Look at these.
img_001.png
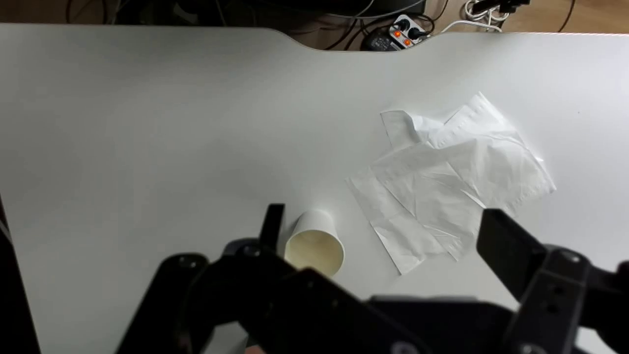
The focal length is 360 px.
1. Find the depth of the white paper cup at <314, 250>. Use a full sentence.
The estimated depth of the white paper cup at <314, 250> from the camera is 60.4 centimetres.
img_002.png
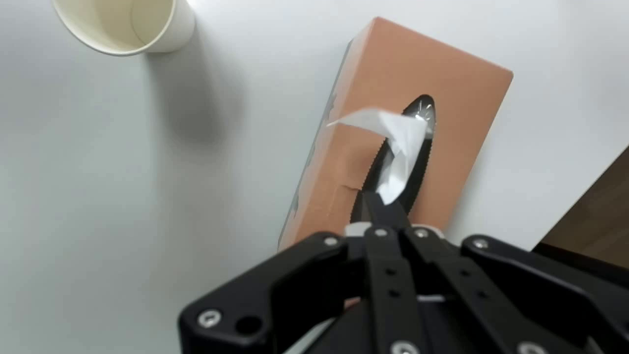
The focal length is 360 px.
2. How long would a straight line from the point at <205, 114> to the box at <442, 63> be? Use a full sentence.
The straight-line distance between the point at <205, 114> and the box at <442, 63> is 24.1 centimetres.
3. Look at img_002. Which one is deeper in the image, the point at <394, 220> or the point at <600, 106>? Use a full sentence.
Between the point at <600, 106> and the point at <394, 220>, the more distant from the lens is the point at <600, 106>.
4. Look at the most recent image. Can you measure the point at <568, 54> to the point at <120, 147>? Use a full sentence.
The straight-line distance between the point at <568, 54> and the point at <120, 147> is 49.7 centimetres.
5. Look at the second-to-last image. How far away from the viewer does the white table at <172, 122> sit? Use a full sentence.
Relative to the camera, the white table at <172, 122> sits at a depth of 57.4 centimetres.
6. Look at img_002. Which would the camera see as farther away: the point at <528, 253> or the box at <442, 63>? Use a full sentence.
Measured from the camera, the farther of the point at <528, 253> and the box at <442, 63> is the box at <442, 63>.
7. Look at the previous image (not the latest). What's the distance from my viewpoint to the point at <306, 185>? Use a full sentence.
From where the picture was taken, the point at <306, 185> is about 60.3 centimetres away.
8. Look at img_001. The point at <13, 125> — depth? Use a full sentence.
The point at <13, 125> has a depth from the camera of 57.6 centimetres.
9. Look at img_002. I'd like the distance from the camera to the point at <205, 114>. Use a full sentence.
The z-distance from the camera to the point at <205, 114> is 38.1 centimetres.
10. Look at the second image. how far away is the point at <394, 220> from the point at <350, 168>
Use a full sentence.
The point at <350, 168> and the point at <394, 220> are 13.7 centimetres apart.
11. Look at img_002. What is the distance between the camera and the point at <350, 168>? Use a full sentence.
The camera sees the point at <350, 168> at a depth of 27.6 centimetres.
